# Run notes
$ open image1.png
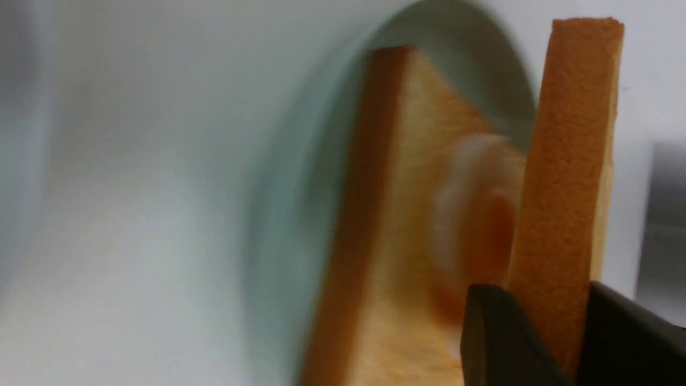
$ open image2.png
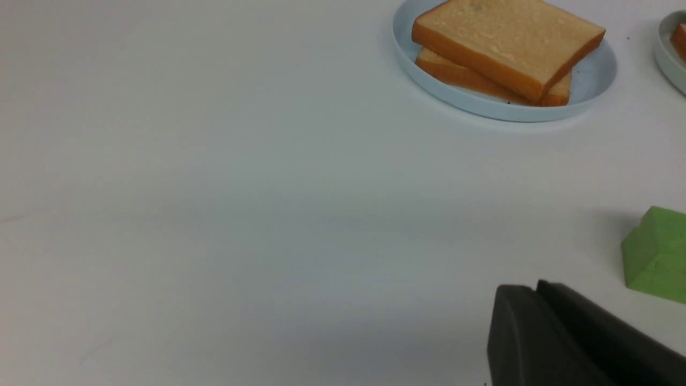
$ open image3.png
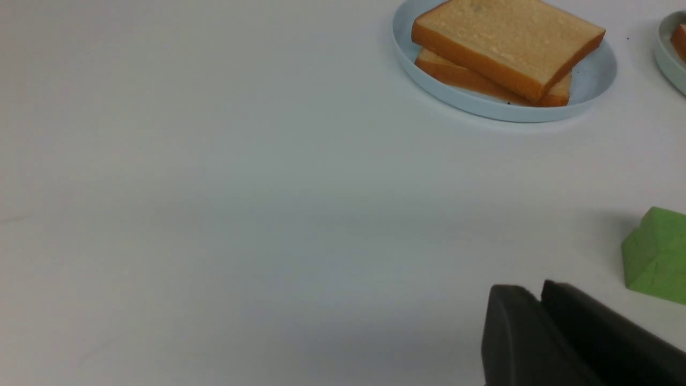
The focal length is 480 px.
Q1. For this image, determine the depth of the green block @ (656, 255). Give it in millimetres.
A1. approximately 243 mm

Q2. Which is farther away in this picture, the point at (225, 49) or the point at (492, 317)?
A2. the point at (225, 49)

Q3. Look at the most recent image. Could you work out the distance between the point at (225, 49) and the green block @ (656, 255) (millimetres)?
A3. approximately 323 mm

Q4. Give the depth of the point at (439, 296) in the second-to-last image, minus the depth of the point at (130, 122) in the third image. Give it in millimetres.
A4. -69 mm

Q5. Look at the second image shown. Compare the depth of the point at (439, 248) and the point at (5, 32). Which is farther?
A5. the point at (5, 32)

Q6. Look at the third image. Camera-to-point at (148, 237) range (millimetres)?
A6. approximately 258 mm

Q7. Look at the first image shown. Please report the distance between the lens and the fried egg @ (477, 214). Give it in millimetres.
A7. approximately 163 mm

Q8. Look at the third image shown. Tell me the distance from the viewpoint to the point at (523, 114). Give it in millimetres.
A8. approximately 344 mm

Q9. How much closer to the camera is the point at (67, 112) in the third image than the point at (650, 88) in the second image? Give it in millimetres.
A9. 82 mm

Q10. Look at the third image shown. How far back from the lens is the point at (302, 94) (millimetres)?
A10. approximately 354 mm

